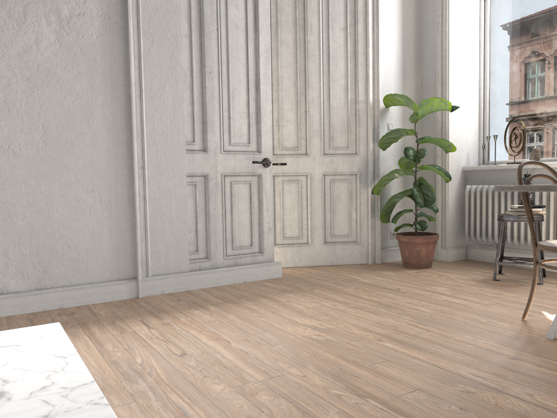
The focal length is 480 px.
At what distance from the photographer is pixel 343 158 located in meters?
4.64

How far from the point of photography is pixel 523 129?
436 cm

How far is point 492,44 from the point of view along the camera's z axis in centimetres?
484

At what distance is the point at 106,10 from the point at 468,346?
10.2 feet

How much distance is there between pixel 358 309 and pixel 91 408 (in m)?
2.34

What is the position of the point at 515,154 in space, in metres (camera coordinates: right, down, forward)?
(2.31, -0.57, 4.69)

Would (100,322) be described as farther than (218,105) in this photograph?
No

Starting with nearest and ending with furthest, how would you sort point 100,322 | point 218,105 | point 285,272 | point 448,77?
point 100,322, point 218,105, point 285,272, point 448,77

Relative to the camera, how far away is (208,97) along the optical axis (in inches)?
149

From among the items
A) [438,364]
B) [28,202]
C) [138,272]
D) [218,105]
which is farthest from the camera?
[218,105]

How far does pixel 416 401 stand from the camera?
1.78 m

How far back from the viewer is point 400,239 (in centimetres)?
445

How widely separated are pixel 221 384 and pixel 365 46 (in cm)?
366

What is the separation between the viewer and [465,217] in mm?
4712

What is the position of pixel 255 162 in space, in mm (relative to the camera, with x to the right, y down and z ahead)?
(-185, -415, 3947)

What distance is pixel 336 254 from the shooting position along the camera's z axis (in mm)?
4690

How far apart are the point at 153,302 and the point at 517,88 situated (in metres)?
3.87

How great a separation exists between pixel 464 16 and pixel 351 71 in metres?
1.29

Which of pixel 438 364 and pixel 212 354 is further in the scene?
pixel 212 354

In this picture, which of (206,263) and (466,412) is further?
(206,263)

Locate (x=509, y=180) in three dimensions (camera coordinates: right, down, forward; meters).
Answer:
(2.16, -0.30, 4.51)

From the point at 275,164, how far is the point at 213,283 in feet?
4.23

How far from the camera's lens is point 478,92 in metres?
4.94
